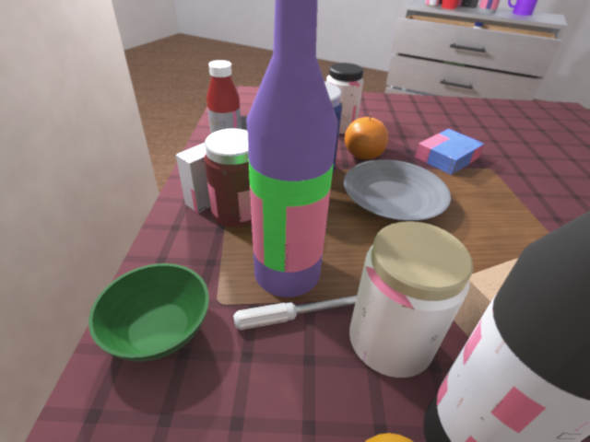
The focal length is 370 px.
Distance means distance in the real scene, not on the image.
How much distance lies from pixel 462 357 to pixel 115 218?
79.9cm

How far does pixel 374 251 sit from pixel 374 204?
251 mm

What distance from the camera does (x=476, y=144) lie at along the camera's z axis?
625 mm

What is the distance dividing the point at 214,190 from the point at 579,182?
0.580m

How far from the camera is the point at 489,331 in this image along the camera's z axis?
8.15 inches

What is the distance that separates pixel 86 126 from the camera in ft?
2.323

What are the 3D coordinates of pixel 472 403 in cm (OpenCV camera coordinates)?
(11.0, 11.3, 22.7)

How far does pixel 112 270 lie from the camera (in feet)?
2.745

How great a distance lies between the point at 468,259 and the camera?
27.7 cm

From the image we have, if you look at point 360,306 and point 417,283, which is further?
point 360,306

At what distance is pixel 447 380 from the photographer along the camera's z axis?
26.4 cm

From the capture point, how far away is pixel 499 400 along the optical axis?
0.676ft

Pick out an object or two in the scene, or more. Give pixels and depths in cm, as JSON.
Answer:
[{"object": "jar", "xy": [408, 296], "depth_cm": 26.7}, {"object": "bowl", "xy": [149, 312], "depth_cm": 37.2}, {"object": "plate", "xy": [396, 190], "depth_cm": 55.3}]

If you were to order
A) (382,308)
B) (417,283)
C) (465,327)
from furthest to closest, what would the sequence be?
(465,327), (382,308), (417,283)

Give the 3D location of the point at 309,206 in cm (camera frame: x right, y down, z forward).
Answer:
(1.3, -1.3, 32.3)

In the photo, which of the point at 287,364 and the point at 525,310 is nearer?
the point at 525,310

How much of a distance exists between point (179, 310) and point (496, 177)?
0.525 meters

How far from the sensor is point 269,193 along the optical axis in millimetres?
314
